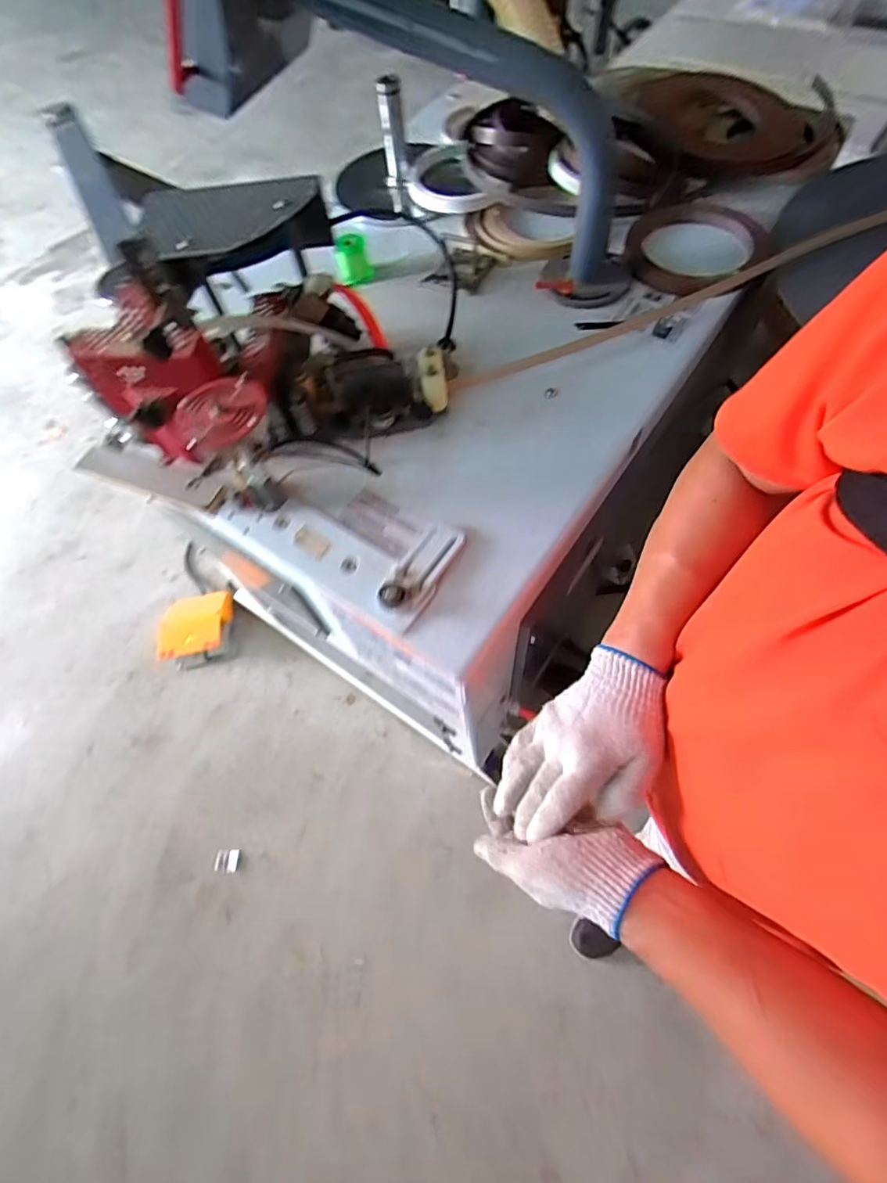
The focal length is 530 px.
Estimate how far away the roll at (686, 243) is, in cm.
94.2
